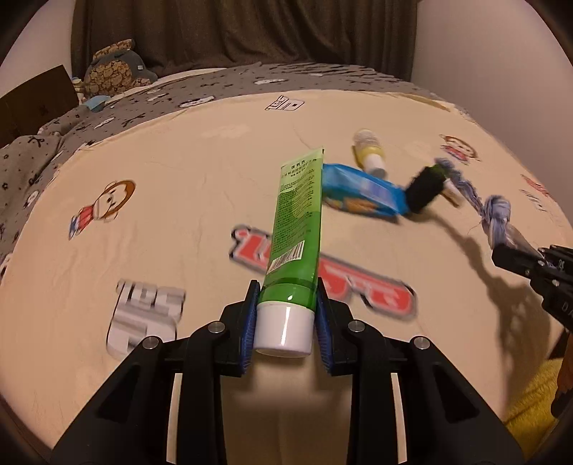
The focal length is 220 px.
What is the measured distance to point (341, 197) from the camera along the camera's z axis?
18.6 centimetres

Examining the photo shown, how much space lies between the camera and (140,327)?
11.9 centimetres

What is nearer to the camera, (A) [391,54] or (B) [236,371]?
(B) [236,371]

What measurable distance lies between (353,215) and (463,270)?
0.114 metres

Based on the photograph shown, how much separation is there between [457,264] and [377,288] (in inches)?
3.36

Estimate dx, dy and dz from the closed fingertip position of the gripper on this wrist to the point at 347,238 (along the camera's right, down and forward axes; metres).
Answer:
(0.048, -0.029, 0.040)

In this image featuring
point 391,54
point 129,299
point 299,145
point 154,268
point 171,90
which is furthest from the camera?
point 391,54

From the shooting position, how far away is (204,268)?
15.3 centimetres

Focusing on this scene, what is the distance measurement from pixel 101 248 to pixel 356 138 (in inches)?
12.48

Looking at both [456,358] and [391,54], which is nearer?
[456,358]

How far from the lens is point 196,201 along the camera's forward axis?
202 mm

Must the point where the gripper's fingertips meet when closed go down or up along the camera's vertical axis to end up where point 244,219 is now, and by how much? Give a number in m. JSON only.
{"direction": "up", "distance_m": 0.044}

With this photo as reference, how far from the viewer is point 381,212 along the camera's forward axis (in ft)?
0.586

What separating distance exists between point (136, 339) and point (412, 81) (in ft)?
7.137

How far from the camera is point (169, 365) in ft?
0.200

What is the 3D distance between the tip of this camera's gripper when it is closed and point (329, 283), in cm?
3.2

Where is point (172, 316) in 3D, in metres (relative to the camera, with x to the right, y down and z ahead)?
(-0.077, 0.058, 0.127)

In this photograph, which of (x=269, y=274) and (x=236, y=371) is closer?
(x=236, y=371)

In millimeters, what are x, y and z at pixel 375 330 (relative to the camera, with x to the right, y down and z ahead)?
(33, 38, 73)

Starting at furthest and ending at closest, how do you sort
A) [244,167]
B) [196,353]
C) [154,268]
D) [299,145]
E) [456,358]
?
[299,145] → [244,167] → [154,268] → [456,358] → [196,353]

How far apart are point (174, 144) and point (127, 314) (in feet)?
0.875

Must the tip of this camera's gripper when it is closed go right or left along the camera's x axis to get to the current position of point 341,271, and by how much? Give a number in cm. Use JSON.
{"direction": "right", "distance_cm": 3.9}

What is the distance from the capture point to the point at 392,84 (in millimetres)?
599

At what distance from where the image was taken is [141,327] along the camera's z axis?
119 millimetres

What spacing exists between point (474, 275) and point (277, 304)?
175 mm

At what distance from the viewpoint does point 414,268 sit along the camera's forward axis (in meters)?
0.150

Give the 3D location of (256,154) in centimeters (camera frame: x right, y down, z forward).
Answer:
(-3.7, -9.2, 25.5)
